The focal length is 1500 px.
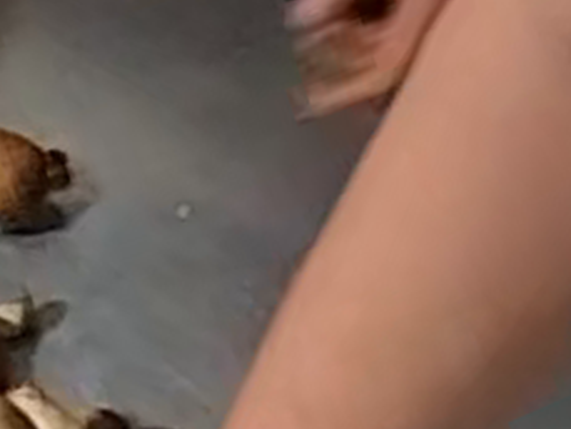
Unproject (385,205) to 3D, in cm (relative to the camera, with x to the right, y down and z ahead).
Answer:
(2.7, -0.2, 41.0)

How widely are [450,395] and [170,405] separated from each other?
0.24 m

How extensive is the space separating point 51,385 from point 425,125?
0.29m

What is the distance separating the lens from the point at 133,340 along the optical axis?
0.66 meters

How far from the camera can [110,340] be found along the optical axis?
0.66 m

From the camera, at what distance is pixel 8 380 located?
63.4 cm

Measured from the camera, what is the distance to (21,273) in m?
0.67

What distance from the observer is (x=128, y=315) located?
2.180 feet

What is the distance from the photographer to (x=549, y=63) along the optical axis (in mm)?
381

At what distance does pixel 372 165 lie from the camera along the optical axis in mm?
415

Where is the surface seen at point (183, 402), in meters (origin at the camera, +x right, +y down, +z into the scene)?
(-0.042, 0.079, 0.637)

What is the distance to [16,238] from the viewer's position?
2.212 feet

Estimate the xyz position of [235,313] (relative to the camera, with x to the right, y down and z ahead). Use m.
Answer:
(-0.021, 0.044, 0.674)

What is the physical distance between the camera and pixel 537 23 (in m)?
0.38
